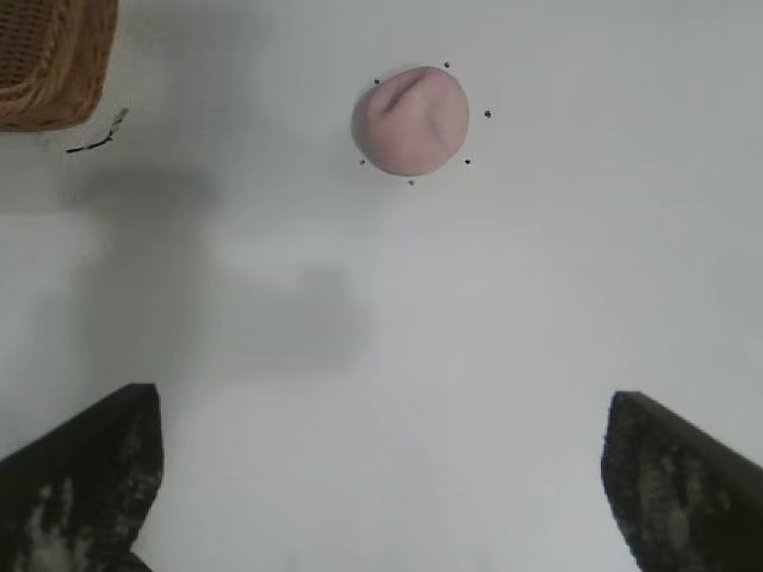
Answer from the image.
Q1. Width of the peach at (411, 119) please. [inches]
A1. 3.0

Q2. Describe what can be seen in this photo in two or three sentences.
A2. A rounded pink object with creases on top sits on a plain white surface, with small black dots around it. Part of a brown woven basket shows in the top left corner, near a thin black mark. Two dark gripper fingers reach in from the bottom left and bottom right corners.

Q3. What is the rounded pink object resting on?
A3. A white surface

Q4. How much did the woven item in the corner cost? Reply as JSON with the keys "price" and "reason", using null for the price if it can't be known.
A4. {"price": null, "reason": "The photo doesn't show what it cost, so I can't tell."}

Q5. What distance separates the peach at (411, 119) from the camera, in inches?
A5. 14.3

